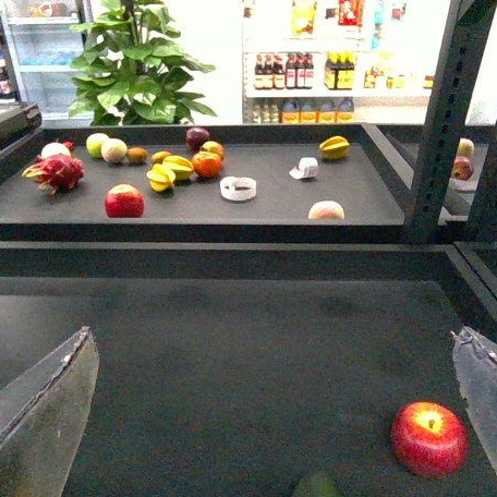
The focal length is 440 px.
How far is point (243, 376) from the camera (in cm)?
63.8
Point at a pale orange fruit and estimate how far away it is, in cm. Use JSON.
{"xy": [326, 209], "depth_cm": 98.4}
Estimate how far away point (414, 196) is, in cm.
80.1
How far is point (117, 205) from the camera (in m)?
1.03
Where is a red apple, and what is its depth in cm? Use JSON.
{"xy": [429, 438], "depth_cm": 48.4}
